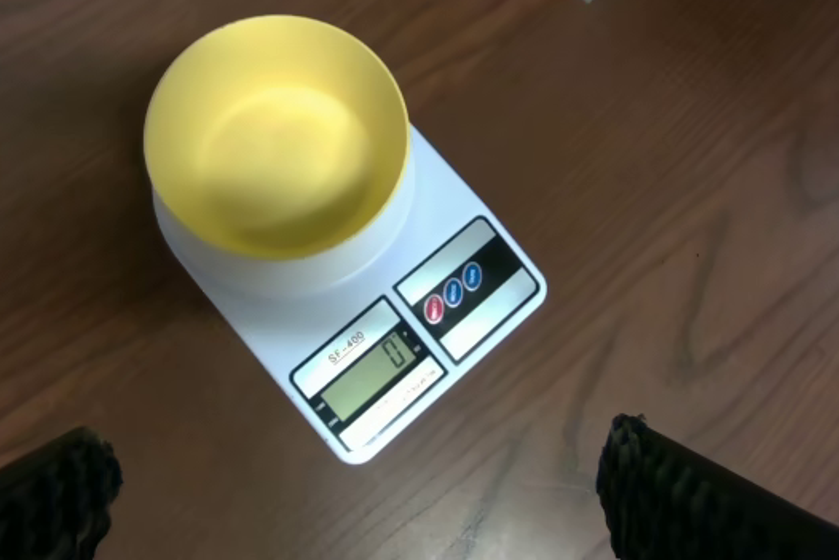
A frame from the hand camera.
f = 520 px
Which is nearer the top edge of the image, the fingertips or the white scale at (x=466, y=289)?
the white scale at (x=466, y=289)
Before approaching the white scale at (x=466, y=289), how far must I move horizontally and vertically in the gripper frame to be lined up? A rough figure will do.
right by 6 cm, then down by 6 cm
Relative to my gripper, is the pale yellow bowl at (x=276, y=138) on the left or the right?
left
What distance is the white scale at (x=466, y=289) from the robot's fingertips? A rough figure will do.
approximately 20 cm
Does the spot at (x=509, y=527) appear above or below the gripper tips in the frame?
below
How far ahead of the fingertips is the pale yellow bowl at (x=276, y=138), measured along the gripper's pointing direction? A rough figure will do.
approximately 21 cm
